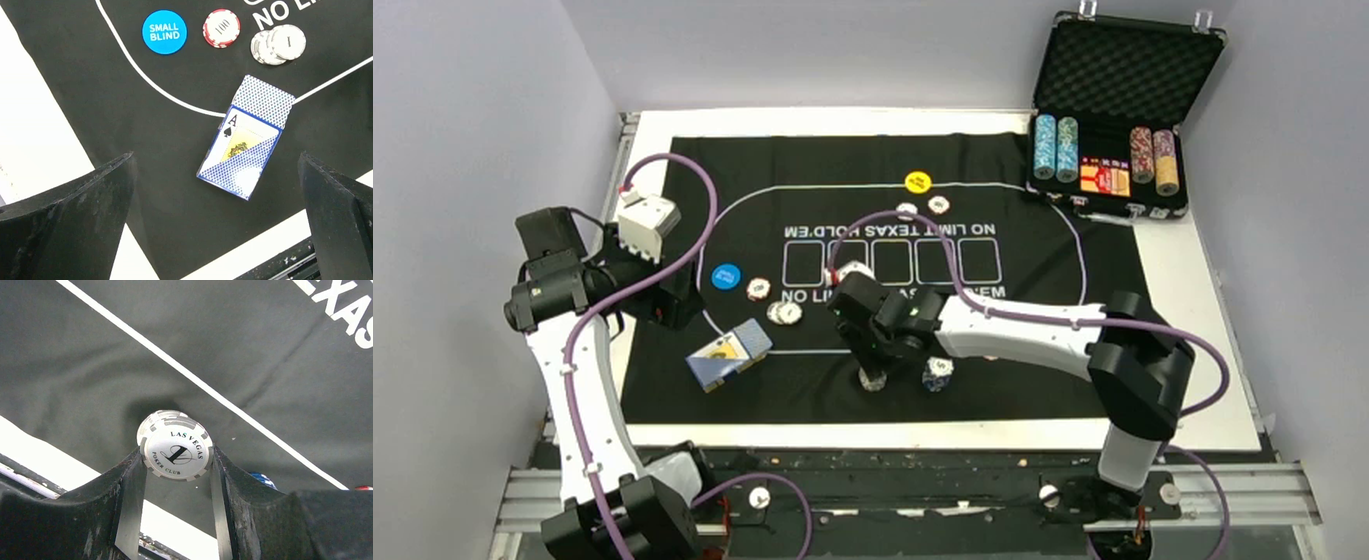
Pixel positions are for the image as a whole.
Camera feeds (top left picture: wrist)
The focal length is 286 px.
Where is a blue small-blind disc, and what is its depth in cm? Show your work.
Position in the image: (164, 31)
Opposite edges: (142, 32), (187, 32)
Size in pixels = 187 − 142 = 45 px
Real size ≈ 5.2 cm
Distance from the camera = focal length × real size ÷ size in pixels = 286 × 5.2 ÷ 45 = 33.0 cm
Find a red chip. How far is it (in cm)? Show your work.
Position in the image: (222, 27)
Opposite edges: (207, 42), (234, 14)
Size in pixels = √((234 − 207)² + (42 − 14)²) = 39 px
Real size ≈ 4.5 cm
Distance from the camera = focal length × real size ÷ size in pixels = 286 × 4.5 ÷ 39 = 33.0 cm
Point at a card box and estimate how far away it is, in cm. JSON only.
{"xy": [246, 137], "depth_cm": 32.0}
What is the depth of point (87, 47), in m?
0.324
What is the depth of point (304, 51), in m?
0.344
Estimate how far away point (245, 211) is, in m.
0.344
